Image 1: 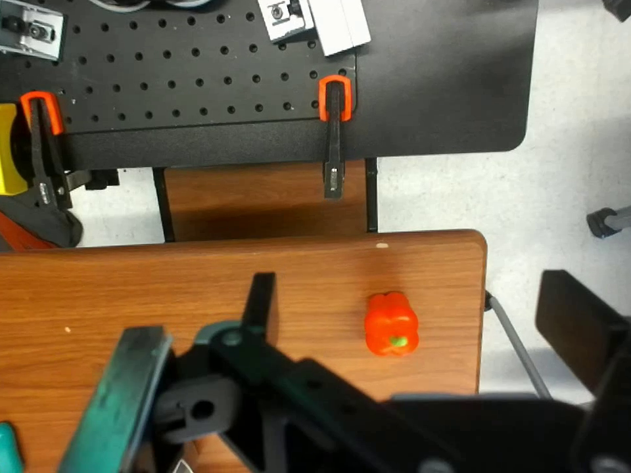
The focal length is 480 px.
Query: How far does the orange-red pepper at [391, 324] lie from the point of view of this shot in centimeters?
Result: ~42.2 cm
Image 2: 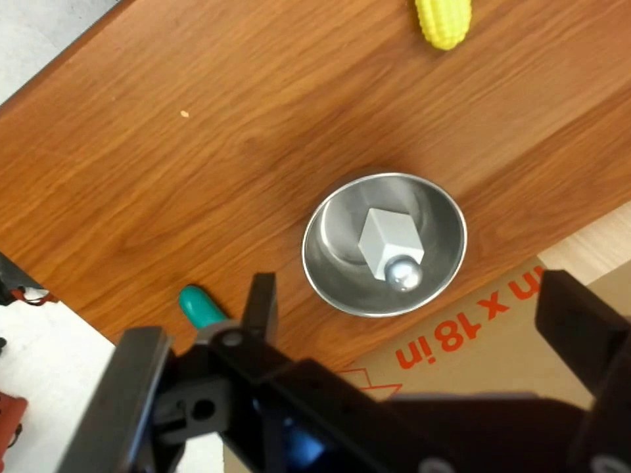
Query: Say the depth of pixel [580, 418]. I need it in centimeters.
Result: ~9.0 cm
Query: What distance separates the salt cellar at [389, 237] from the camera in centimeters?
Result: ~34.4 cm
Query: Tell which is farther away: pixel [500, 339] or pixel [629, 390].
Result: pixel [500, 339]
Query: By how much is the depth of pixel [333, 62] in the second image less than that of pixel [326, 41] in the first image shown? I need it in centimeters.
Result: 6.2 cm
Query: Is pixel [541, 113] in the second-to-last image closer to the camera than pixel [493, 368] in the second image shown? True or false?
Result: false
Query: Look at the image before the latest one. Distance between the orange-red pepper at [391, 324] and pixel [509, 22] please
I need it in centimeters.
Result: ~27.4 cm
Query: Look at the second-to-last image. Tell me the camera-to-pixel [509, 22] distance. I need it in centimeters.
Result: ~40.0 cm
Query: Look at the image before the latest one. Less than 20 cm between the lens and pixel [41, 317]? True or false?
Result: false
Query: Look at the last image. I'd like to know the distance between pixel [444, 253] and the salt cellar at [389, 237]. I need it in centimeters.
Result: ~5.3 cm
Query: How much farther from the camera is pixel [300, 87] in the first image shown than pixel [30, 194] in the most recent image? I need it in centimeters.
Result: 5.8 cm
